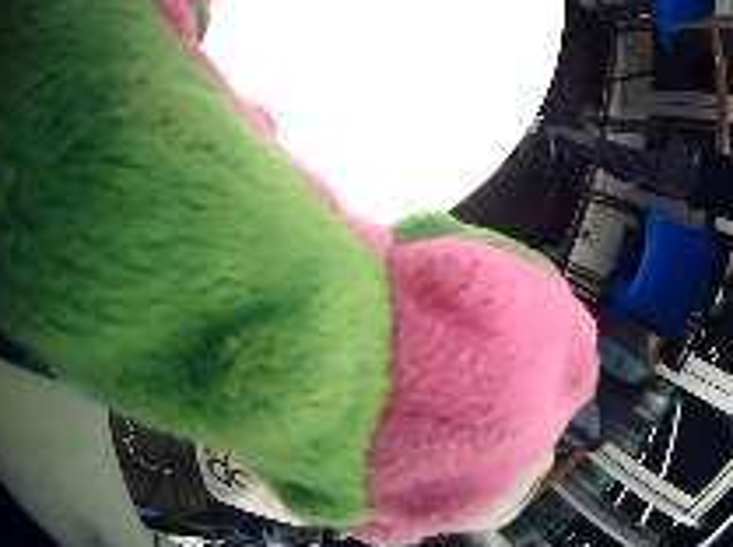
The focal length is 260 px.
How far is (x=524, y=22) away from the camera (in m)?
0.244

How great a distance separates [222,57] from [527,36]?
464mm

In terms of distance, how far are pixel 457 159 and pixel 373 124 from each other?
0.136 m

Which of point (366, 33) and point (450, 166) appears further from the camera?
point (450, 166)

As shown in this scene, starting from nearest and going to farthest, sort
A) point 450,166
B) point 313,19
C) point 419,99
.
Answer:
point 313,19
point 419,99
point 450,166

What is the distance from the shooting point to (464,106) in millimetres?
291

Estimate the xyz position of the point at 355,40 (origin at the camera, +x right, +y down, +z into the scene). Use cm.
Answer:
(-1.5, -25.4, 21.2)

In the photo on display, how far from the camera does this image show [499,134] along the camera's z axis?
32.9 centimetres

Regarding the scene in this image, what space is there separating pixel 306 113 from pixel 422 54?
0.168m

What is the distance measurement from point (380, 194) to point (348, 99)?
122 mm

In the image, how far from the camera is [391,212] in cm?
33.1

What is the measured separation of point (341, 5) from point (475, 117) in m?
0.236

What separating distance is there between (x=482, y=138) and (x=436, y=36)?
0.527ft

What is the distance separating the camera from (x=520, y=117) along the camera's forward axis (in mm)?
327

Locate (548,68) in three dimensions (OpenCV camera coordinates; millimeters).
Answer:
(333, -338, 298)

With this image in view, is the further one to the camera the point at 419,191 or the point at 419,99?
the point at 419,191

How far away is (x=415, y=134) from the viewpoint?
0.290 meters

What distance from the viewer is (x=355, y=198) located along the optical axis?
308mm

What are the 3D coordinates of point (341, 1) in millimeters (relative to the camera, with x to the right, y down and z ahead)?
(-33, -293, 184)

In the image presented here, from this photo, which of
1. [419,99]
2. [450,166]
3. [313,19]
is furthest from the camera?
[450,166]

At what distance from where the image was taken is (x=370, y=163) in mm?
292

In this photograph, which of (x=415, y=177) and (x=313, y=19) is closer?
(x=313, y=19)

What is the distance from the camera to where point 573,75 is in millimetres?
1133
